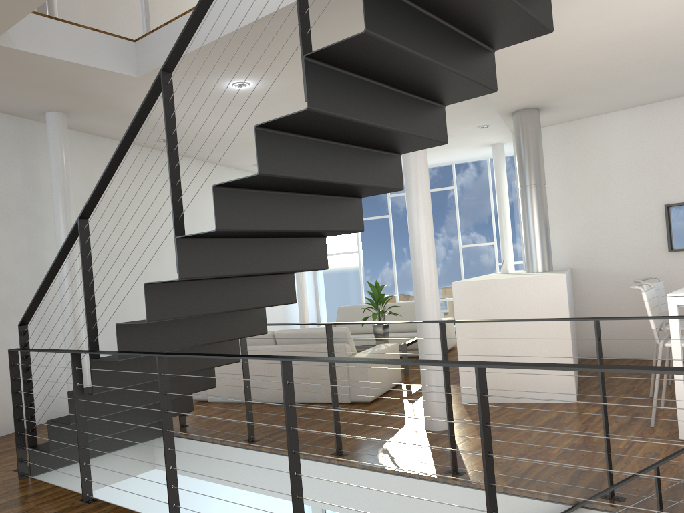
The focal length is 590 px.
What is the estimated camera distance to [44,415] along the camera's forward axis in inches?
183

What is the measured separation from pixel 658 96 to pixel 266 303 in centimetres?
385

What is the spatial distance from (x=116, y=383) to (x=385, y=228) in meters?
6.44

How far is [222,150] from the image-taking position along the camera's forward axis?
6.40 metres

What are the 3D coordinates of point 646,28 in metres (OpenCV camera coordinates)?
(1.72, -1.37, 3.33)

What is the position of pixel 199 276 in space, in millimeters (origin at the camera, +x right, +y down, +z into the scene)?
(-580, 17, 2408)

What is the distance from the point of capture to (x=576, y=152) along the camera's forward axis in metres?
5.48

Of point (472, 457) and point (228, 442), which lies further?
point (228, 442)

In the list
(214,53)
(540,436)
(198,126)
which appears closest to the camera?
(540,436)

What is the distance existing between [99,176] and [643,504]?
16.1ft

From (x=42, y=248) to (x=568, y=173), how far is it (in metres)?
4.64

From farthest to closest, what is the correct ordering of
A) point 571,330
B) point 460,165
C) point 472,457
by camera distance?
point 460,165 → point 571,330 → point 472,457

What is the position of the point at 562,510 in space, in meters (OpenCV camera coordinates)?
(0.88, 0.95, 2.36)

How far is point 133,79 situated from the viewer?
4.04 m

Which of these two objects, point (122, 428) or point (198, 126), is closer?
point (122, 428)

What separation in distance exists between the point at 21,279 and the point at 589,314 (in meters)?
4.85

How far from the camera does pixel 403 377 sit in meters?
5.30

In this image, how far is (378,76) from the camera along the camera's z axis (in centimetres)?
212

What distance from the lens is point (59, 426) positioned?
3139 mm

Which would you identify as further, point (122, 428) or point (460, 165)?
point (460, 165)

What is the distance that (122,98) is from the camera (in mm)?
4408

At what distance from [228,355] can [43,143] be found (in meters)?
3.66

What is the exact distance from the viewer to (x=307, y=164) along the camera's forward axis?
2226 mm
